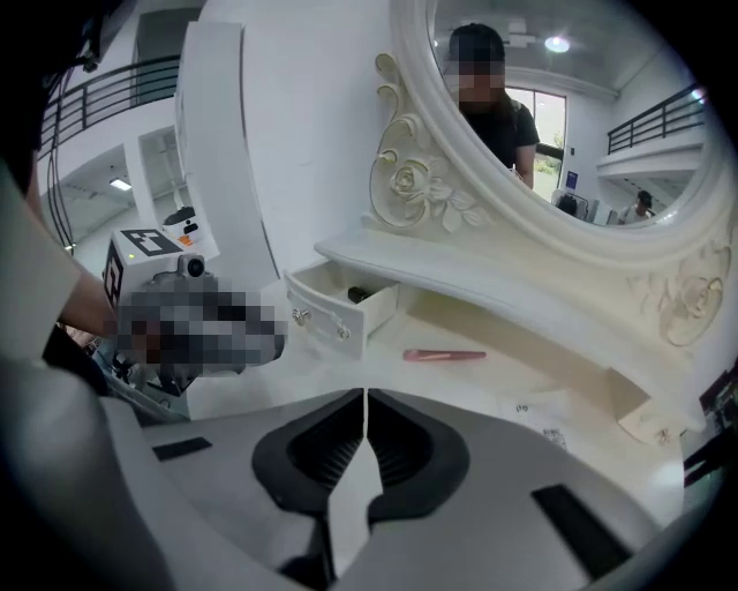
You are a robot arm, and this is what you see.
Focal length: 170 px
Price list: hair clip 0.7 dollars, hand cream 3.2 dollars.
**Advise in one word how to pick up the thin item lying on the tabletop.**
Gently

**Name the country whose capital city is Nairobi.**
Nairobi is the capital of Kenya.

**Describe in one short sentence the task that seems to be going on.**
Someone seems to be using hand-held grippers to tidy or handle items at a white dressing table.

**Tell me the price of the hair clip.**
0.7 dollars

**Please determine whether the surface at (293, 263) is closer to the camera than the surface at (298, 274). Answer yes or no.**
No

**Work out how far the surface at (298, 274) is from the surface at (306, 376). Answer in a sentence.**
From the surface at (298, 274) to the surface at (306, 376) it is 15.6 cm.

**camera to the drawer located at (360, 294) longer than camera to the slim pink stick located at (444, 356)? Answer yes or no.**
Yes

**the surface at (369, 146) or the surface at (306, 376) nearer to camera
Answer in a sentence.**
Looking at the surface at (369, 146) and the surface at (306, 376), what sits nearer the lens is the surface at (306, 376).

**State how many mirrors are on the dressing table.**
One mirror

